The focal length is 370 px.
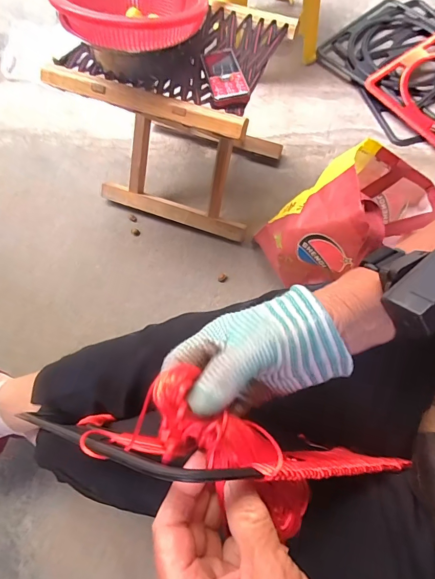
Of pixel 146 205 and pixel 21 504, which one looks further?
pixel 146 205

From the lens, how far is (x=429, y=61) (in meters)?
0.999

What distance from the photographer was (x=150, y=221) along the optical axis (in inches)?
33.98

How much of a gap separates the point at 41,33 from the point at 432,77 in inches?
40.21

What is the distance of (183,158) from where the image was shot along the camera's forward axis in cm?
93.5

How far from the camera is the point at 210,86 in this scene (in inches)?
23.47

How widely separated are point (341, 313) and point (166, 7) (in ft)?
2.092

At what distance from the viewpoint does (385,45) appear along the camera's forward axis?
1063 mm

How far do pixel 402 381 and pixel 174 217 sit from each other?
61.5cm

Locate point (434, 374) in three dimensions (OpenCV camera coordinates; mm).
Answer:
(207, 82, 342)

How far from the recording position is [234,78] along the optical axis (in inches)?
23.03

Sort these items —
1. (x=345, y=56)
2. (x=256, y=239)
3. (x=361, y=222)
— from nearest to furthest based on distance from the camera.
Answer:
(x=361, y=222)
(x=256, y=239)
(x=345, y=56)

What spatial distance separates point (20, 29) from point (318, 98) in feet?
2.680

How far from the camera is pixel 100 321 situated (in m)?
0.776

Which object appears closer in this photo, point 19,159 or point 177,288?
point 177,288

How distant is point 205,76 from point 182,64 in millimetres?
47

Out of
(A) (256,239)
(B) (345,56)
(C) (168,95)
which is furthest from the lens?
(B) (345,56)

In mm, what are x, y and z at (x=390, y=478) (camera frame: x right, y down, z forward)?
(141, 154, 286)

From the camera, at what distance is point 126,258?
0.834 meters

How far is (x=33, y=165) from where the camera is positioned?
938mm

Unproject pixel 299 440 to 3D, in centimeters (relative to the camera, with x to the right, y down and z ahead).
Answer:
(8.2, 15.2, 35.9)

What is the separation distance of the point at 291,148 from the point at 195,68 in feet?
1.199

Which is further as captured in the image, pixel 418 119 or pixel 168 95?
pixel 418 119
